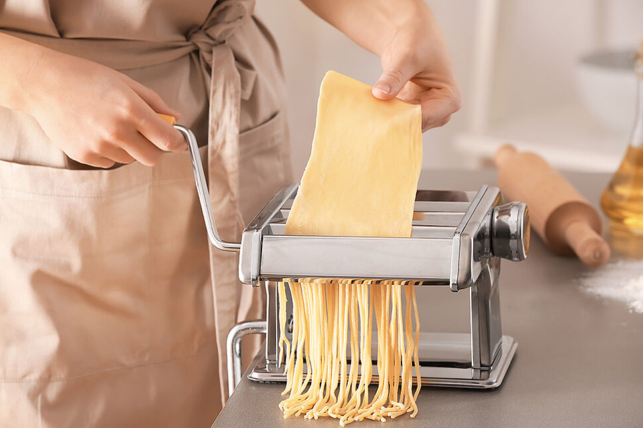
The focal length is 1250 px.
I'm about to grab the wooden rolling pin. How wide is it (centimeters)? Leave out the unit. 6.1
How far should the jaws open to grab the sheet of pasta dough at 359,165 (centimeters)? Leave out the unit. 11.8
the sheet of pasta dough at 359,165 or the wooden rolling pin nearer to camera sheet of pasta dough
